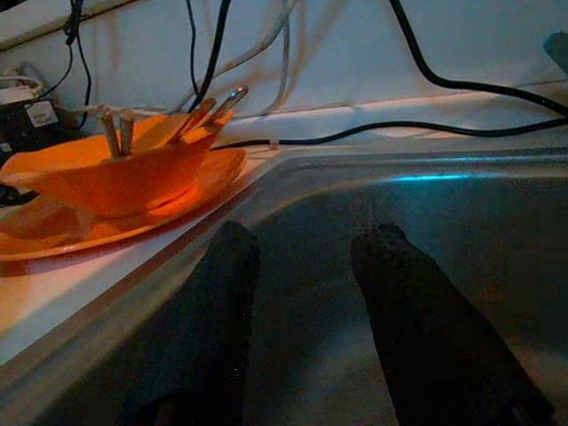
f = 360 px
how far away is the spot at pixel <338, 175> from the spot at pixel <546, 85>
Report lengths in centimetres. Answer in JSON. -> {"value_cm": 18.0}
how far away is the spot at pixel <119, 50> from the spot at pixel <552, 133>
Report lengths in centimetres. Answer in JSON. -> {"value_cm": 51.3}
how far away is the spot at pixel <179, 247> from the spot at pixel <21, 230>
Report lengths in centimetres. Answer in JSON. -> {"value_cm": 17.1}
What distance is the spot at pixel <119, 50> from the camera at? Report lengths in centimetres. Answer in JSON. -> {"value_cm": 48.6}
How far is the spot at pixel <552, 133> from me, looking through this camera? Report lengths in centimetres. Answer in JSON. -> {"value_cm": 28.3}
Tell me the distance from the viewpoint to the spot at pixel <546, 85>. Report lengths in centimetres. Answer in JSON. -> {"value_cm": 28.2}
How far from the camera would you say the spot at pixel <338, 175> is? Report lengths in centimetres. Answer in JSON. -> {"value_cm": 30.2}
